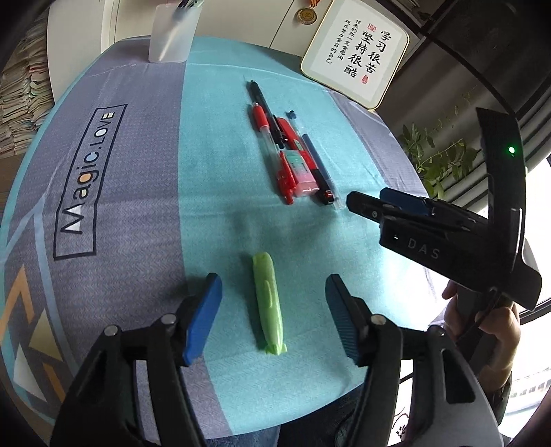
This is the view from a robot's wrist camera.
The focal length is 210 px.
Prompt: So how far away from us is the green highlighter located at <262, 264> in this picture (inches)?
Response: 5 inches

